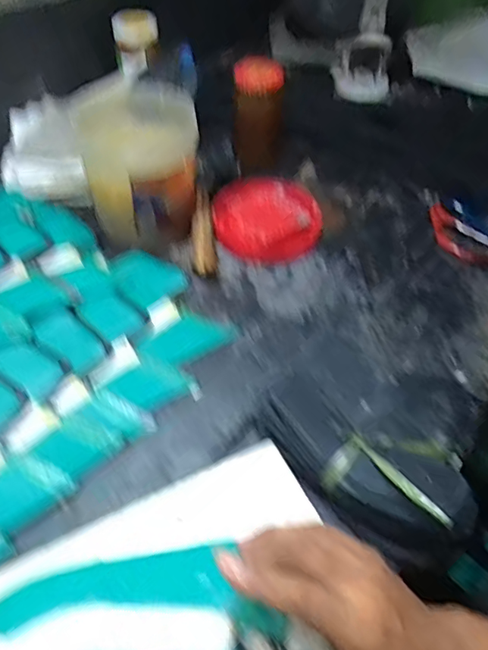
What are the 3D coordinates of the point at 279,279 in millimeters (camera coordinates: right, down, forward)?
(37, -48, 525)

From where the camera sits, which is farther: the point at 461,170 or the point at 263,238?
the point at 461,170

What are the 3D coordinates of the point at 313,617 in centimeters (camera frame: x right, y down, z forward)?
(3.6, 15.2, 25.9)

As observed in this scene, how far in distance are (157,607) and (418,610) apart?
15.5 cm

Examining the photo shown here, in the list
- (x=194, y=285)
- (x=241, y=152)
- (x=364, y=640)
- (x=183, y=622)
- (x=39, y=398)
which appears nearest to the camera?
(x=364, y=640)

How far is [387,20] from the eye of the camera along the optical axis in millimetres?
786

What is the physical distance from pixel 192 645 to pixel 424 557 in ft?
0.551

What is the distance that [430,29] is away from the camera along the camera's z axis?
2.581 feet

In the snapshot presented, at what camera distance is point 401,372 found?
1.486 ft

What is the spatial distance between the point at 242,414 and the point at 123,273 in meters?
0.201

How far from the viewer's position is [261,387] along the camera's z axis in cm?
42.9

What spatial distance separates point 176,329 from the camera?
47.0cm

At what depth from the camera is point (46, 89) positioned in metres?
0.679

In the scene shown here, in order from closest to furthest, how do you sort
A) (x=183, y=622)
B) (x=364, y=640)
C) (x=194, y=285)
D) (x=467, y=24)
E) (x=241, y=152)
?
(x=364, y=640)
(x=183, y=622)
(x=194, y=285)
(x=241, y=152)
(x=467, y=24)

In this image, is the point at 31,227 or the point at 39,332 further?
the point at 31,227

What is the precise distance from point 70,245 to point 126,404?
0.198 meters

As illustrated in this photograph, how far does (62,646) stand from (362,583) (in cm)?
17.4

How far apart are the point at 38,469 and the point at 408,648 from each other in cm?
27.0

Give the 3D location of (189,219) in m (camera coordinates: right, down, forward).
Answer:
(-0.059, -0.114, 0.537)

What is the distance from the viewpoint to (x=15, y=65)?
645 mm

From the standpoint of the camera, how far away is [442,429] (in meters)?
0.417

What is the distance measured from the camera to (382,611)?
27.0 cm

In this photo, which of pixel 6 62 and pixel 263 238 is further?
pixel 6 62
